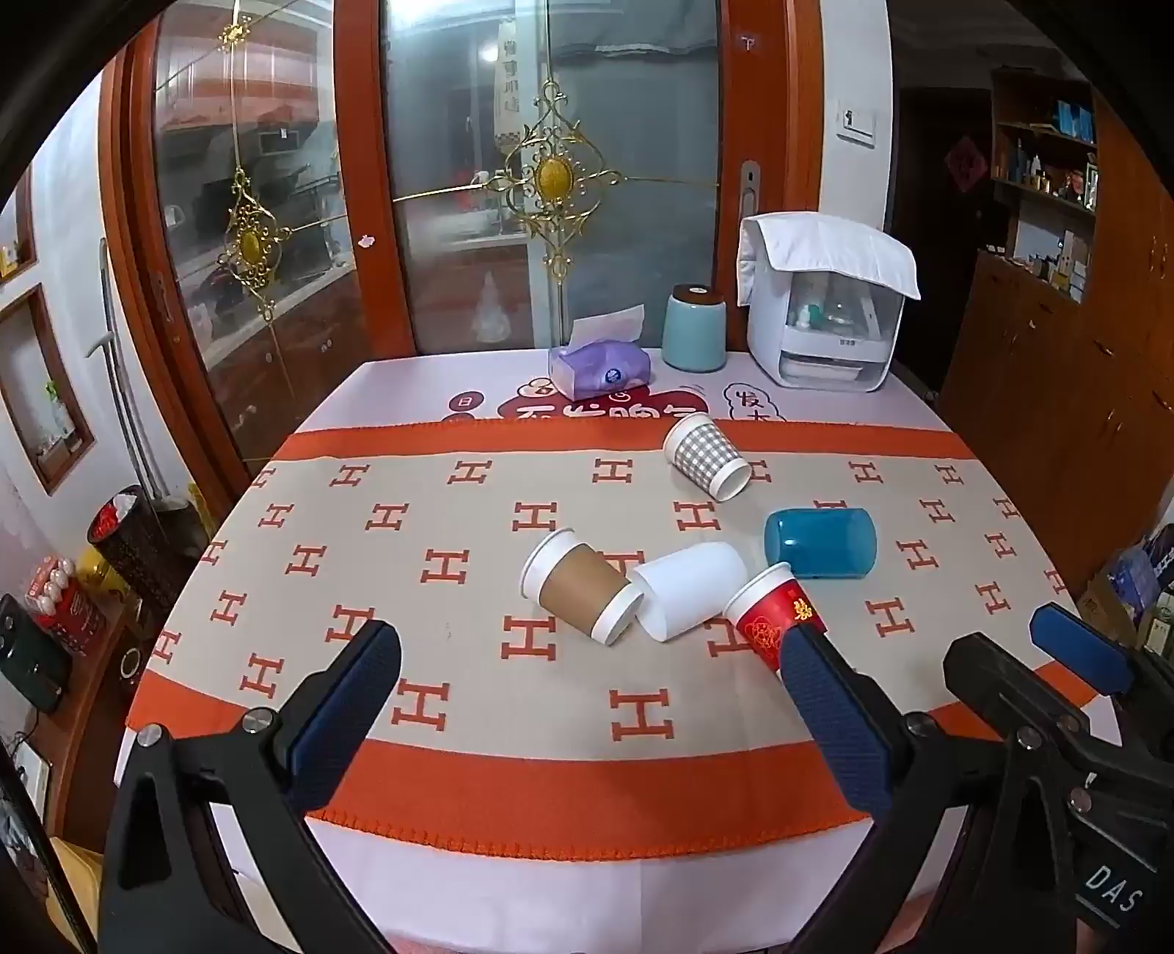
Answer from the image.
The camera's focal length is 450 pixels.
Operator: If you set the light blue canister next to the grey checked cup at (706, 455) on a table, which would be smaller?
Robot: grey checked cup
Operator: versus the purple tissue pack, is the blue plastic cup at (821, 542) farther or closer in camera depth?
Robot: closer
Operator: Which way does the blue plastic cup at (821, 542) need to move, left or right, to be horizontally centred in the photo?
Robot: left
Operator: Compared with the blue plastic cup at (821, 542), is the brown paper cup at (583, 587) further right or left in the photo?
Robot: left
